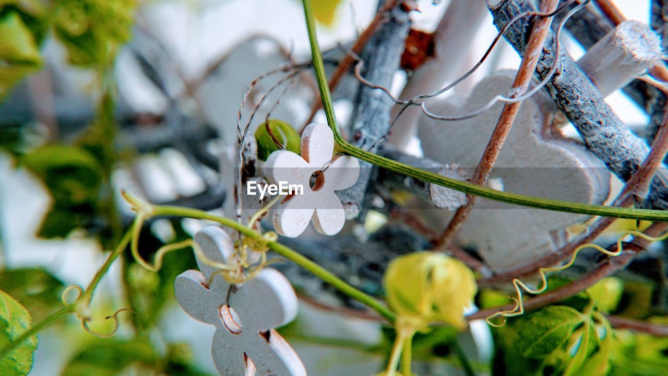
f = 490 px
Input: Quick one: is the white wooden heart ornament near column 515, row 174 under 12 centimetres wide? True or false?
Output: true
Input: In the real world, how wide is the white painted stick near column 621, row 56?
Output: 1.8 centimetres
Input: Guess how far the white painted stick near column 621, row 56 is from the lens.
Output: 17.3 centimetres
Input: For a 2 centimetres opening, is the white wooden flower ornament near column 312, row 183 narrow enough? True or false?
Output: false
